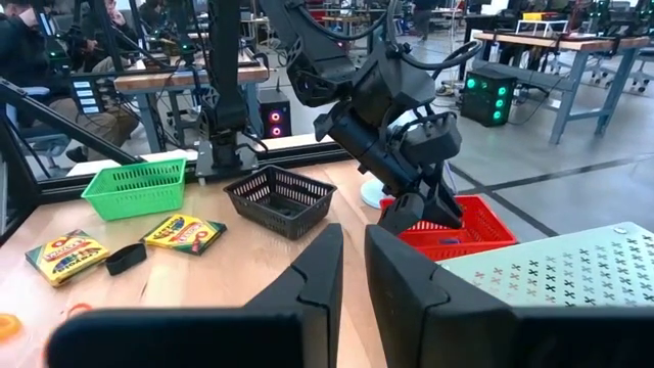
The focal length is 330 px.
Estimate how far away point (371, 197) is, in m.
0.587
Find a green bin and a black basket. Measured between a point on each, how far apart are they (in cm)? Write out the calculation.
Green bin: pixel (155, 187), depth ≈ 55.1 cm
Black basket: pixel (280, 198), depth ≈ 60.8 cm
Difference in the image plane ≈ 20.2 cm
Depth difference = 60.8 - 55.1 = 5.7 cm
Straight-line distance = sqrt(difference in the image plane^2 + depth difference^2) = sqrt(20.2^2 + 5.7^2) = 21.0 cm
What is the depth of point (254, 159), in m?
0.702
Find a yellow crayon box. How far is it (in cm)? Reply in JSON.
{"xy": [185, 234], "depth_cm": 50.5}
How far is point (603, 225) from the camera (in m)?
1.915
